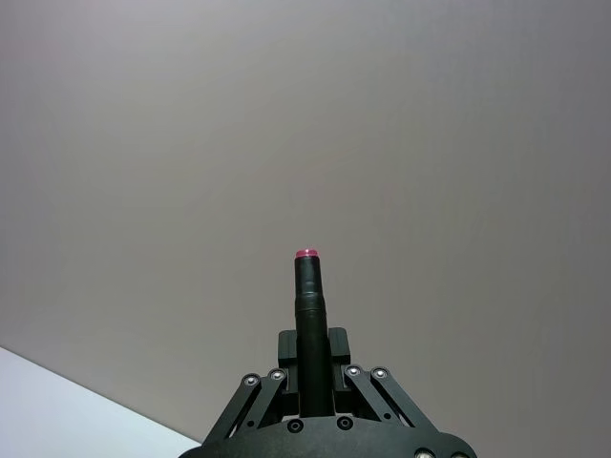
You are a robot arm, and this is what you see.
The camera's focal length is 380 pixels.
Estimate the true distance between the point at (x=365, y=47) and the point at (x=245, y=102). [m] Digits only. 0.14
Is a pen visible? yes
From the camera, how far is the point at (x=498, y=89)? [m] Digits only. 0.30
